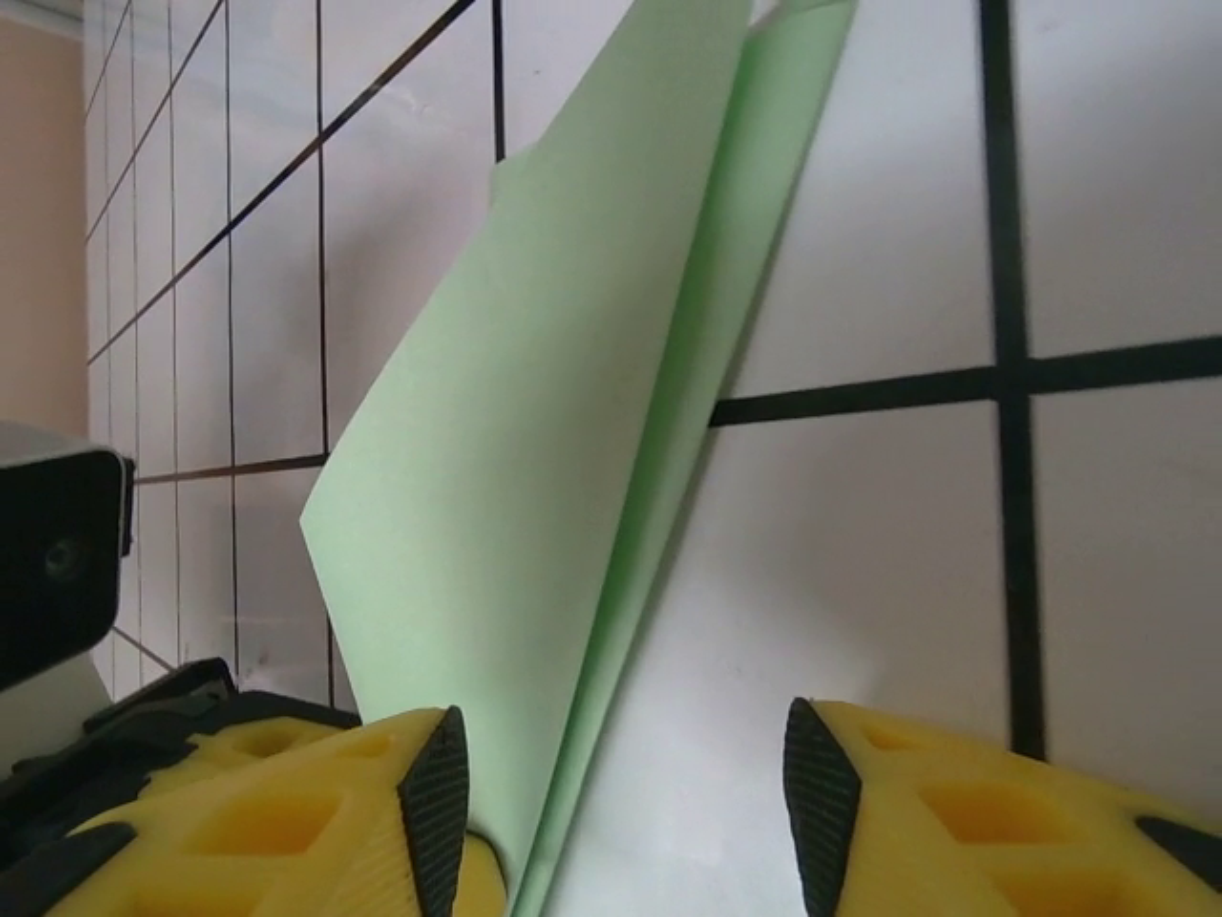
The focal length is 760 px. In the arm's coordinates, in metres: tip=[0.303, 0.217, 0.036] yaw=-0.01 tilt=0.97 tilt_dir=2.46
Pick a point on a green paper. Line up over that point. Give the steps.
Green paper: pixel (451, 467)
Where the gripper would land: (759, 708)
Error right in the image ≈ -0.043 m
Error up in the image ≈ 0.038 m
Image right, in the arm's axes = (cos(yaw), sin(yaw)) = (cos(-0.01), sin(-0.01)) = (1.000, -0.010)
Image up, in the arm's axes = (-sin(yaw), cos(yaw)) = (0.010, 1.000)
Move = error right × image right + error up × image up = -0.043 × (1.000, -0.010) + 0.038 × (0.010, 1.000) = (-0.043, 0.038) m
Goal = tip + move = (0.303, 0.217) + (-0.043, 0.038) = (0.260, 0.255) m
Length of the move = √((-0.043)² + 0.038²) = 0.057 m
Already lined up (within 0.02 m)? 0.057 ≥ 0.02, so no
